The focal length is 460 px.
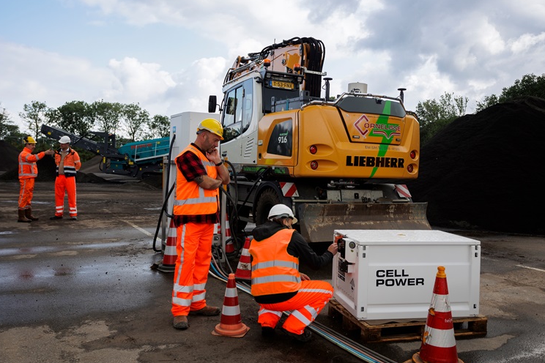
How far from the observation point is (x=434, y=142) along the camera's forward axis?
613 inches

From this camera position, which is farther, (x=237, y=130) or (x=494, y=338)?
(x=237, y=130)

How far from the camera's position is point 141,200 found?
18480 millimetres

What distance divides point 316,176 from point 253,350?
3.34 m

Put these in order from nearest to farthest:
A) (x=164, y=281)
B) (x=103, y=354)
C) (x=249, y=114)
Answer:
1. (x=103, y=354)
2. (x=164, y=281)
3. (x=249, y=114)

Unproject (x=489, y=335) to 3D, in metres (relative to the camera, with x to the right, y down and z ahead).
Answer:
(2.04, 1.45, 4.35)

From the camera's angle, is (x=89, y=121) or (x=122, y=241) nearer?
(x=122, y=241)

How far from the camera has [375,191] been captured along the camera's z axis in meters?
7.42

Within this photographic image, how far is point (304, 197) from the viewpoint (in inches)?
281

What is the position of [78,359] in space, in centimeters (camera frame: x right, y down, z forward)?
(-151, 138, 359)

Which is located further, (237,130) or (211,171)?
(237,130)

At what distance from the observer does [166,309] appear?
491 cm

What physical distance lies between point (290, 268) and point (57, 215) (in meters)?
9.21

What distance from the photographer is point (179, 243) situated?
4504 millimetres

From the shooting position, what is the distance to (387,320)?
13.6 feet

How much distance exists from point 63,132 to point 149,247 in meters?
20.3

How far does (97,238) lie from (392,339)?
671cm

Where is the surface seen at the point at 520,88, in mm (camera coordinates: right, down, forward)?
(15358, -5785, 28609)

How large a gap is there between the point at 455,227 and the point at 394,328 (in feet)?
28.2

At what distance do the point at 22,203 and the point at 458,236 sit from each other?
9.86 metres

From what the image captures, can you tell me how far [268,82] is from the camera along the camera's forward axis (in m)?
8.09

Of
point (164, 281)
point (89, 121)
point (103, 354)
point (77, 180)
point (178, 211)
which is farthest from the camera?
point (89, 121)

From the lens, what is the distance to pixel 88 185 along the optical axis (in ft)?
87.0
